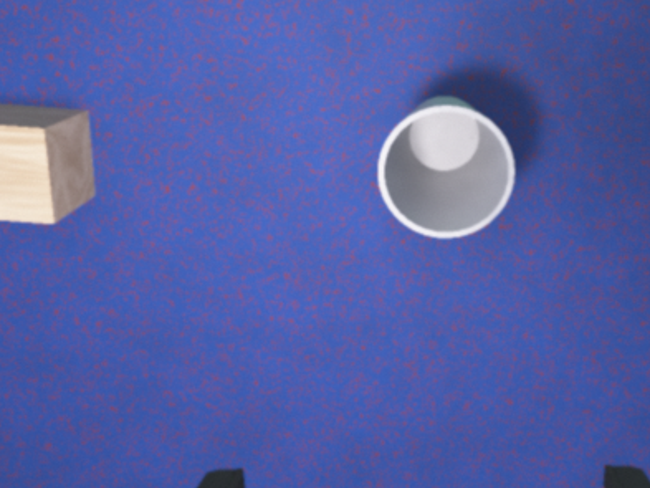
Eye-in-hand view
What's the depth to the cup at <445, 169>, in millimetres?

515 millimetres

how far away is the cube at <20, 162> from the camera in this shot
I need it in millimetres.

494 millimetres

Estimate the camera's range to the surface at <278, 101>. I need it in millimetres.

519 millimetres

